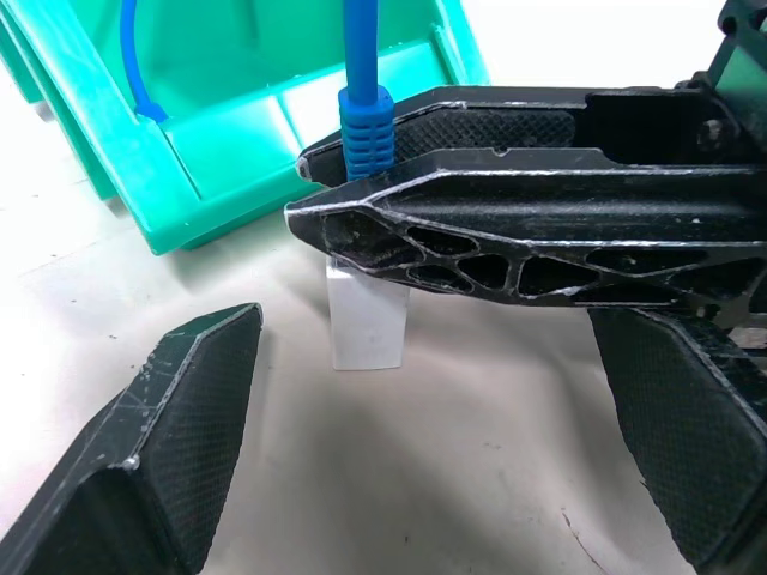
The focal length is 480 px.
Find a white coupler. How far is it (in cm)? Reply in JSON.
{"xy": [367, 316], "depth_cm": 10.1}
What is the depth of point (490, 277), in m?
0.079
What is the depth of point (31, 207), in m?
0.140
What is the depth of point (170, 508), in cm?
6.1
